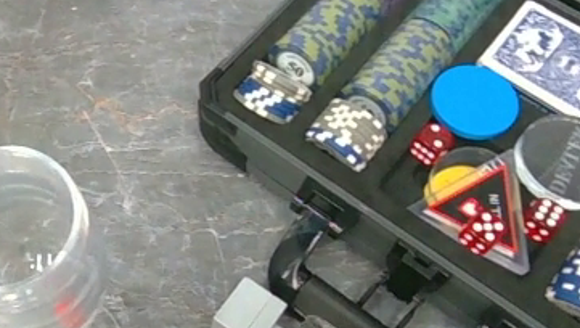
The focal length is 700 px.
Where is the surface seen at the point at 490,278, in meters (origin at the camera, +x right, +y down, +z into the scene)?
(0.104, 0.062, 0.392)

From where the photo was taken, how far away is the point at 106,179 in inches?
17.48

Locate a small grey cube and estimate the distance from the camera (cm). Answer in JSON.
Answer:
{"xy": [251, 311], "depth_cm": 38.1}

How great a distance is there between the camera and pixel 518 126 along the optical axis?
445 millimetres

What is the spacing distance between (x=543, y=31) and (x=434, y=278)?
18.2 centimetres

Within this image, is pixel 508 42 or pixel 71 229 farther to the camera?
pixel 508 42

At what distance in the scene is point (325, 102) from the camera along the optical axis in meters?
0.439

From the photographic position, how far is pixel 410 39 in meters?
0.448

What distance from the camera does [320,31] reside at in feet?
1.455

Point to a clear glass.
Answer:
(7, 246)

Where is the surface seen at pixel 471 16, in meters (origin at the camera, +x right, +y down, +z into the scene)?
(0.107, -0.088, 0.471)

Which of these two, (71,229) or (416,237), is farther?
(416,237)

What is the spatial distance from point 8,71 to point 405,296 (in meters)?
0.307

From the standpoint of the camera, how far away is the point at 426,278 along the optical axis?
0.392 metres

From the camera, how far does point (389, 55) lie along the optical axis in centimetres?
44.1

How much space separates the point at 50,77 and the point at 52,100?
19mm

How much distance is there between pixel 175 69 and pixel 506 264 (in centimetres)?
25.0

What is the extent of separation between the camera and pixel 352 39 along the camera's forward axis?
454 millimetres

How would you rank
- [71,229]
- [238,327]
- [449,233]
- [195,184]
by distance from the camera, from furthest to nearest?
[195,184] > [449,233] > [238,327] > [71,229]
